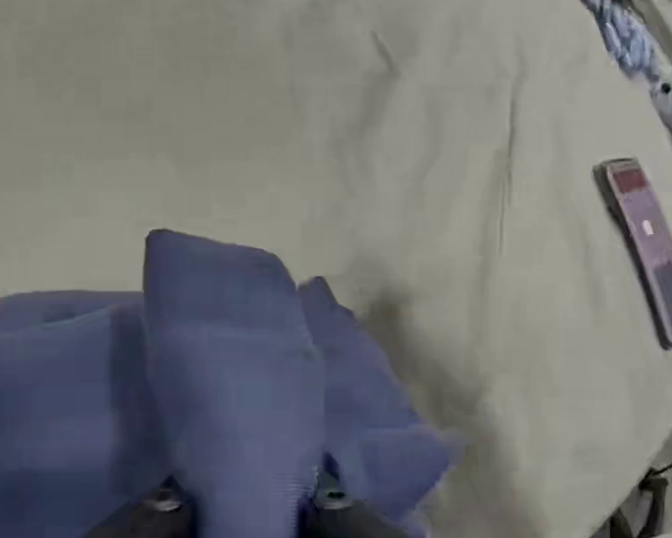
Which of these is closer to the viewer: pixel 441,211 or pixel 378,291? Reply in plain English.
Between pixel 441,211 and pixel 378,291, the one closer to the camera is pixel 378,291.
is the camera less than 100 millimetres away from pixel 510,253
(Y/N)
N
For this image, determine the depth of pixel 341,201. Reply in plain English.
The camera sees pixel 341,201 at a depth of 241 millimetres.
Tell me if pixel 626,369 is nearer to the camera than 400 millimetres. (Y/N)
Y
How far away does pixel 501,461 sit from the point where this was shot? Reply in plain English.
The distance from the camera to pixel 501,461 comes out to 241 millimetres.
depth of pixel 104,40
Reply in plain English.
From the viewpoint of this photo, pixel 104,40 is 210 millimetres away.
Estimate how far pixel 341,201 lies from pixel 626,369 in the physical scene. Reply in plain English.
The distance from pixel 626,369 to pixel 341,201 is 245 millimetres.
